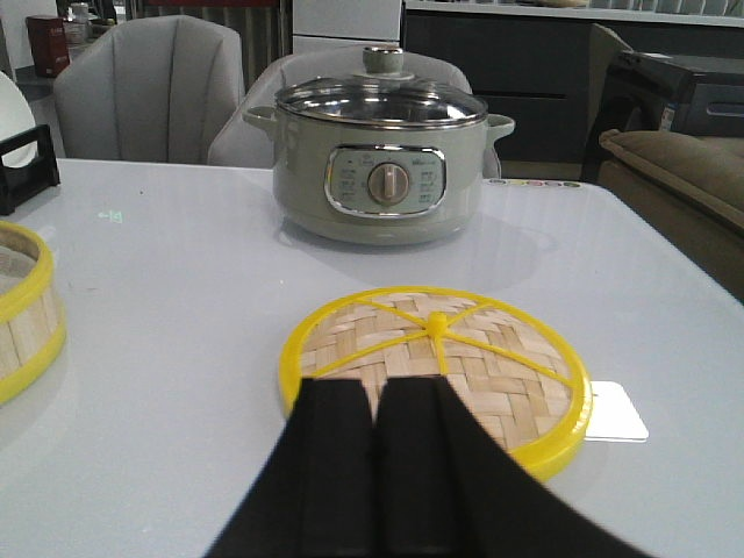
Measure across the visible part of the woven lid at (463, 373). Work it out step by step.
Physical size: about 21.5 cm
Opposite edges: (297, 327), (589, 409)
Size in pixels = sqrt((589 - 297)^2 + (409 - 327)^2) = 303 px
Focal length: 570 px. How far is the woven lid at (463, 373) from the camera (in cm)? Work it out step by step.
Depth = focal length * physical size / size in pixels = 570 * 21.5 / 303 = 40.4 cm
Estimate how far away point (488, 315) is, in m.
0.456
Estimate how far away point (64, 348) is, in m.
0.440
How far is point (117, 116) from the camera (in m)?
1.490
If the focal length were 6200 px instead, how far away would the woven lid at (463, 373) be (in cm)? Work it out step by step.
Depth = focal length * physical size / size in pixels = 6200 * 21.5 / 303 = 439.9 cm
